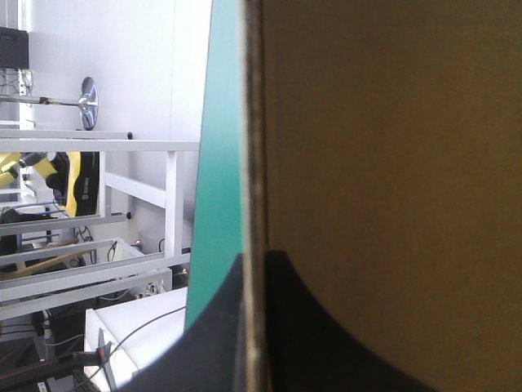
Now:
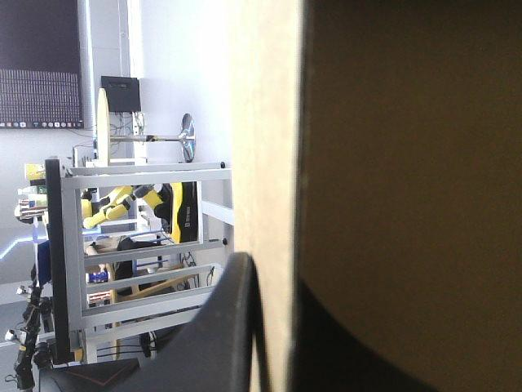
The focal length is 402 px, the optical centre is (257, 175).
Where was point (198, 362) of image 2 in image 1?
on the gripper
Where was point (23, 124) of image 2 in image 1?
out of view
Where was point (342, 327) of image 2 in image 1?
on the gripper
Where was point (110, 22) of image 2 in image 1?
out of view
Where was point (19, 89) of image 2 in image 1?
out of view
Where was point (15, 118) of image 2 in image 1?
out of view
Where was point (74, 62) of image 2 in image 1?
out of view
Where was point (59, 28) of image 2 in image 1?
out of view
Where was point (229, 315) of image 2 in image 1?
on the gripper
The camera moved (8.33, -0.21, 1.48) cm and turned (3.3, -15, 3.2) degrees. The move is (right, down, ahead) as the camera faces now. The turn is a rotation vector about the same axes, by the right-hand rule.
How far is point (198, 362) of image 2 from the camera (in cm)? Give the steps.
In image 1: it moves with the camera, so can't triangulate
Estimated depth ≈ 6.6 cm
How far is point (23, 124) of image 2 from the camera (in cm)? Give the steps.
In image 1: out of view, so can't triangulate
Estimated depth ≈ 401.6 cm
